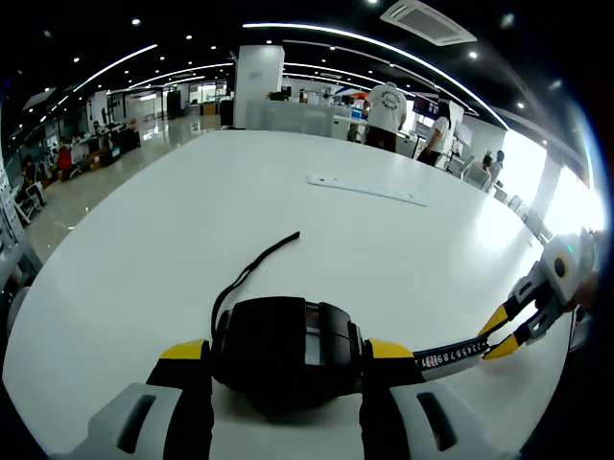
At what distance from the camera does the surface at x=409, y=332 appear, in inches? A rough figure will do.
7 inches

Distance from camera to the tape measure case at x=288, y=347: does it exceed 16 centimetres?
no

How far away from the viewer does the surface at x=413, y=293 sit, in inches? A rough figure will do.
8 inches

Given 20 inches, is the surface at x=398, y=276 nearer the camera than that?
yes

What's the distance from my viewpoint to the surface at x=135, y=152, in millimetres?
2899 millimetres

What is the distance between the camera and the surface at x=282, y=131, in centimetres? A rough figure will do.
91 centimetres

